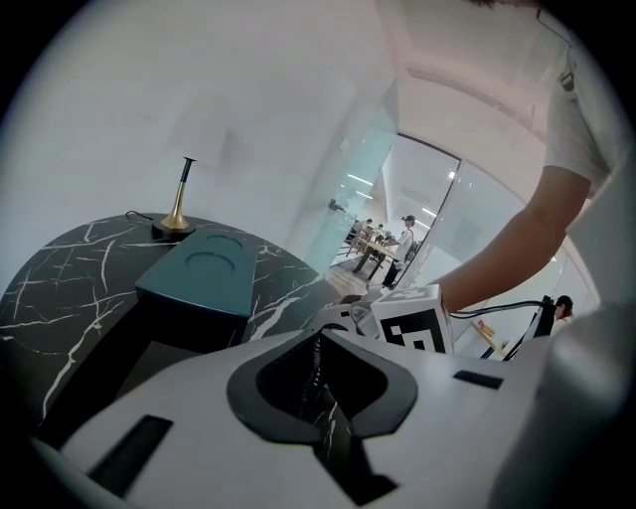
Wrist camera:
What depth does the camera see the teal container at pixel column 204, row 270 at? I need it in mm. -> About 199 mm.
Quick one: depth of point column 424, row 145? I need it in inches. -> About 56 in.
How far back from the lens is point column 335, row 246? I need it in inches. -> About 63 in.
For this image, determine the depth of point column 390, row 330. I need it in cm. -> About 12 cm.
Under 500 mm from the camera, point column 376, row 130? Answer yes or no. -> No.
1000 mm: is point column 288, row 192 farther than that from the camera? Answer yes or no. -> No.
